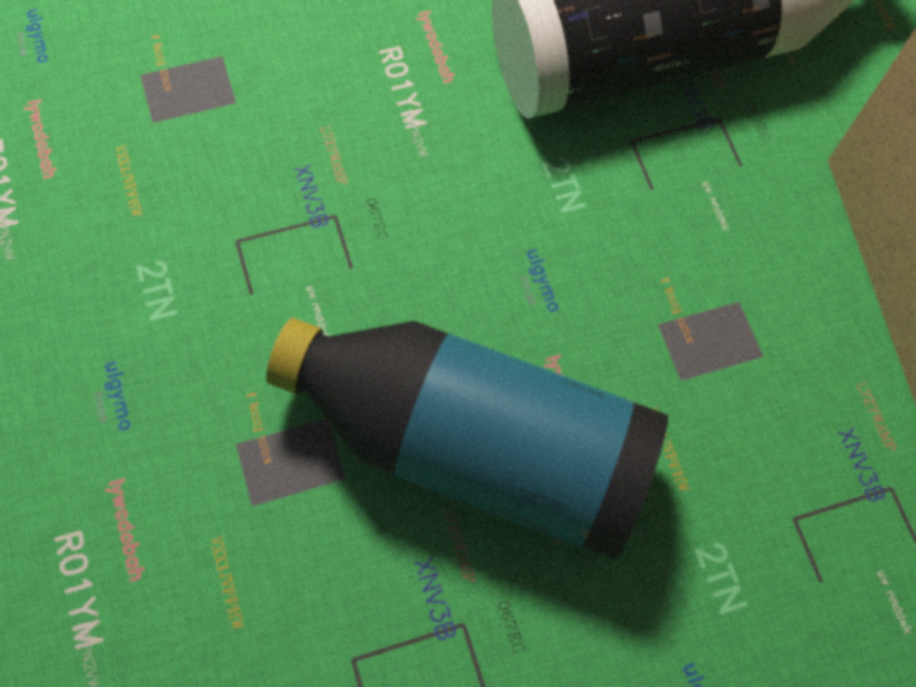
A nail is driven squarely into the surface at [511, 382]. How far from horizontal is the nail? 68°.
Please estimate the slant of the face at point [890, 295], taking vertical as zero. 0°.
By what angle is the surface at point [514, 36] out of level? 90°.
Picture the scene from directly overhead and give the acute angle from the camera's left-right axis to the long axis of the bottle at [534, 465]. 21°.
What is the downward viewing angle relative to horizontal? 68°.
